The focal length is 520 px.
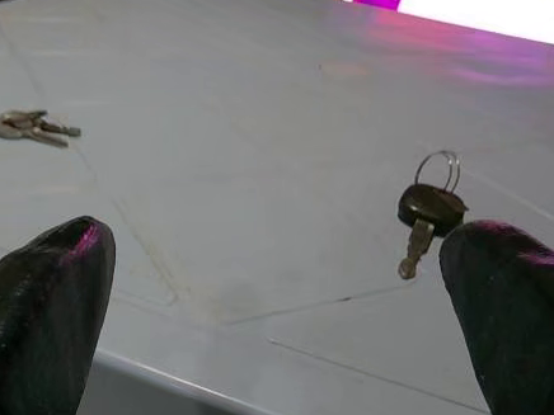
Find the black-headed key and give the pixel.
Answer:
(428, 212)

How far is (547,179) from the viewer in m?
0.390

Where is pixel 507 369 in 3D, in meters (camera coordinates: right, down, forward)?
(0.036, 0.026, 0.084)

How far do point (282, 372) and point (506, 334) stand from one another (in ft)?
0.407

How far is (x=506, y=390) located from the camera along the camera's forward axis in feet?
0.276

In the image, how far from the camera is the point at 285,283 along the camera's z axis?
238 millimetres

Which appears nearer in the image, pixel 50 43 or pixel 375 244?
pixel 375 244

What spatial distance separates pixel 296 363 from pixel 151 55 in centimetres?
35.8

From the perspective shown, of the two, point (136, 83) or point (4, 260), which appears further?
point (136, 83)

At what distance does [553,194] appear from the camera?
371 mm

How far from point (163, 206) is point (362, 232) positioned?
10.9 centimetres

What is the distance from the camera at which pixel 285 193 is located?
0.304 m

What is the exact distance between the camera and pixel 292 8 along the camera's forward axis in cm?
81.1

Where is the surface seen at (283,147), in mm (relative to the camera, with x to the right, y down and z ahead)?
(4, -41, 356)

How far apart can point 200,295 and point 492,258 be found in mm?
152

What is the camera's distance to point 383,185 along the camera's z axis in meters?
0.333

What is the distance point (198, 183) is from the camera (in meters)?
0.296

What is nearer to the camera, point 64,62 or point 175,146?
point 175,146
